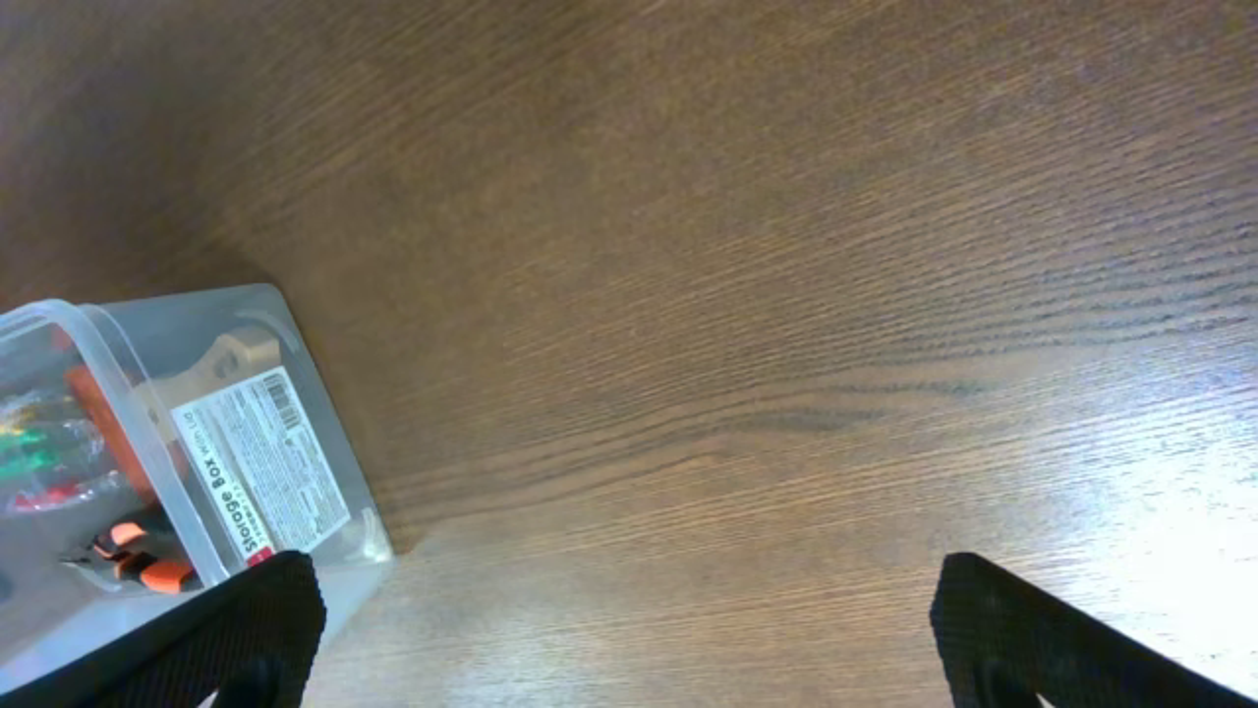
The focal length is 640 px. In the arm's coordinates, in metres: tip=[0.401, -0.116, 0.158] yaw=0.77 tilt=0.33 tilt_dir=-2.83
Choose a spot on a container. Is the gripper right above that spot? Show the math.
Container: at (164, 392)
Spot straight below the gripper: (752, 327)
Gap right in the picture ≈ -0.210 m
Gap up in the picture ≈ -0.024 m
Picture right, in the arm's axes = (cos(yaw), sin(yaw)) = (cos(0.77), sin(0.77)) = (0.718, 0.696)
Picture up, in the arm's axes = (-sin(yaw), cos(yaw)) = (-0.696, 0.718)
Move = gap right · picture right + gap up · picture up = -0.210 · (0.718, 0.696) + (-0.024) · (-0.696, 0.718) = (-0.134, -0.163) m
New position = tip + move = (0.401, -0.116) + (-0.134, -0.163) = (0.267, -0.279) m
Distance to move = √((-0.134)² + (-0.163)²) = 0.211 m
Lined up (within 0.02 m)? 0.211 ≥ 0.02, so no
